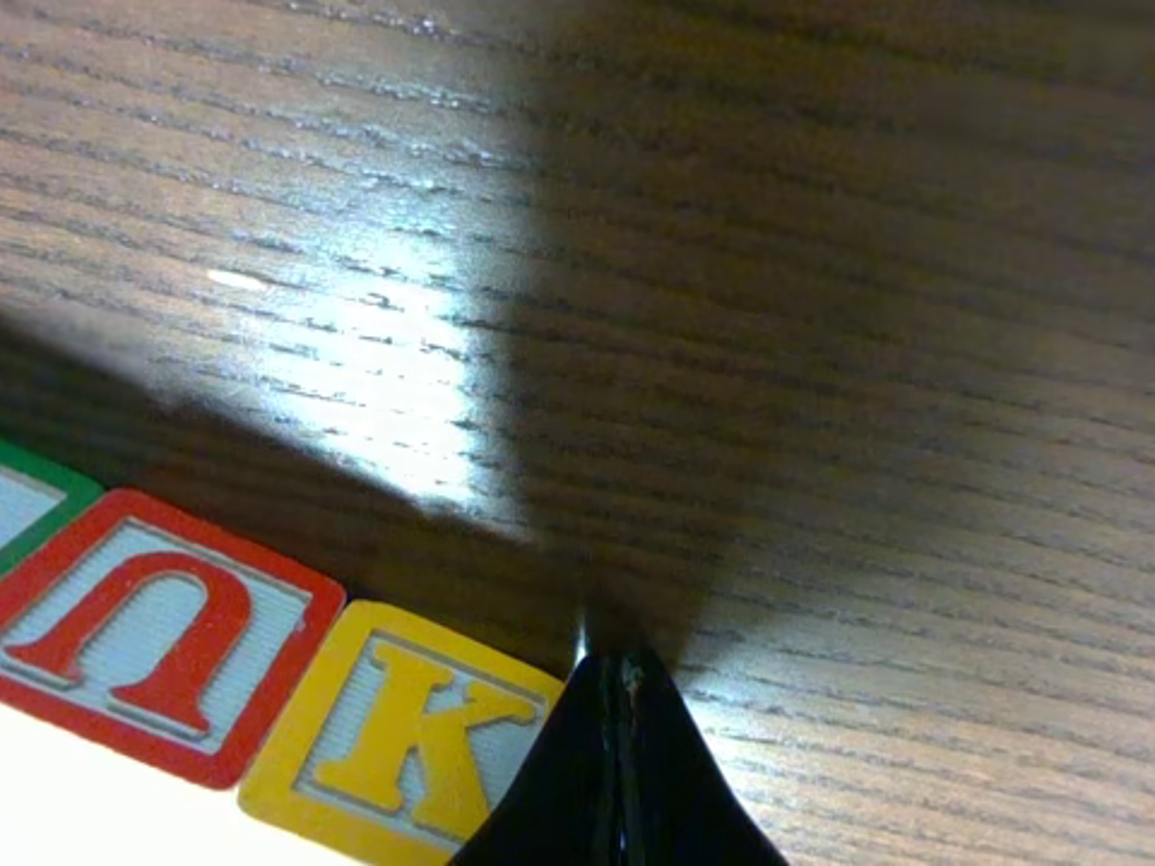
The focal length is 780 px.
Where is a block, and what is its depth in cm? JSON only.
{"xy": [143, 636], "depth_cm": 8.1}
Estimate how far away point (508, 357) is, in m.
0.079
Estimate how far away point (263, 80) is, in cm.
6.9
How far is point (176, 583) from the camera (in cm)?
8.6
